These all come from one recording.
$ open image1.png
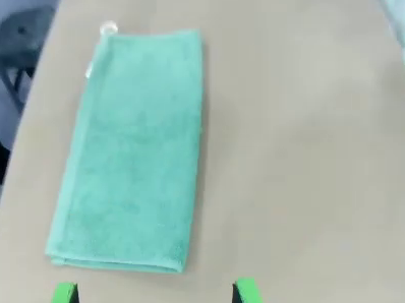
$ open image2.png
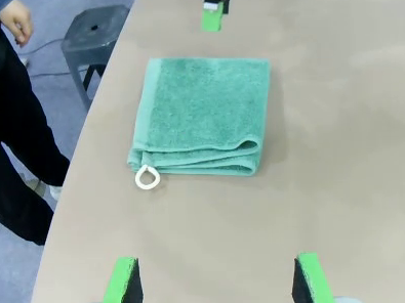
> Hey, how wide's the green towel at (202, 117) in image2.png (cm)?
17.1
